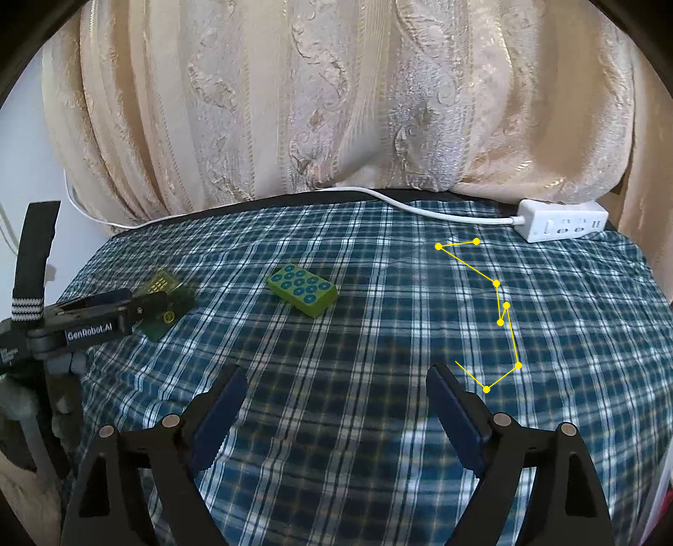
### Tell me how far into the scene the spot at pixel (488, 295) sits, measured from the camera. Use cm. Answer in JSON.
{"value_cm": 20}

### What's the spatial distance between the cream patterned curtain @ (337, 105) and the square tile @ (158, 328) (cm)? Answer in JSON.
{"value_cm": 34}

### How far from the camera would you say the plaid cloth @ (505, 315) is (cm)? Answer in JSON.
{"value_cm": 18}

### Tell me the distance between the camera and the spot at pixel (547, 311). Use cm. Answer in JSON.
{"value_cm": 17}

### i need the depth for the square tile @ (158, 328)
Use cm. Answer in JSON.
{"value_cm": 21}

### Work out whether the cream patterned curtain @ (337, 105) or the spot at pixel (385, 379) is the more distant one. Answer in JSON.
{"value": "cream patterned curtain @ (337, 105)"}

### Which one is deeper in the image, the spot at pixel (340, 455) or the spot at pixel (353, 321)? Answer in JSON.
{"value": "spot at pixel (353, 321)"}

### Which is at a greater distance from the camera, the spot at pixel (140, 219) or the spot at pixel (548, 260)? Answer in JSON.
{"value": "spot at pixel (140, 219)"}

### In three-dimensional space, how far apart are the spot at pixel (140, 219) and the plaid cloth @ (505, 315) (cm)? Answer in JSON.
{"value_cm": 71}

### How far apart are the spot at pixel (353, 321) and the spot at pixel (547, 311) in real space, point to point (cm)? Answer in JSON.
{"value_cm": 17}

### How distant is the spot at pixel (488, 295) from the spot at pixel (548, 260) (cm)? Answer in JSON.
{"value_cm": 11}

